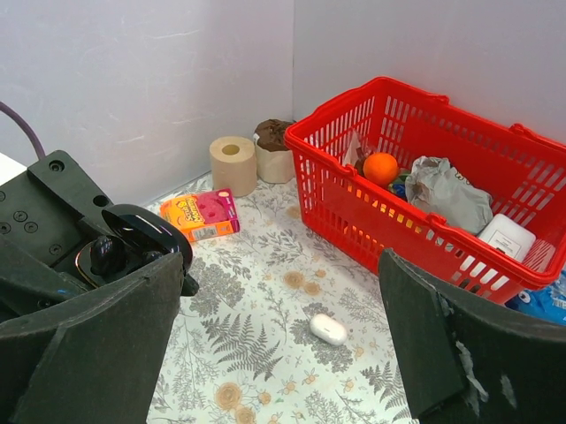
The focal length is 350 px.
**If I'm looking through this camera, how far away is point (183,316)? Give it in cm.**
63.2 centimetres

**If I'm looking through this camera, how far away is point (199,12)? Give it in cm.**
70.2 centimetres

**If I'm looking through this camera, how far away is point (173,176)? Give it in cm.**
89.5 centimetres

**If I'm looking through this camera, how far away is point (278,233)? Give it in cm.**
76.6 centimetres

**If I'm looking through this camera, how far away is point (369,253)? Give it in cm.**
65.8 centimetres

**If I'm looking through this camera, how far away is point (355,348)? Give it in cm.**
59.3 centimetres

**camera to point (210,247) distance pls
Give it in cm.**
73.8 centimetres

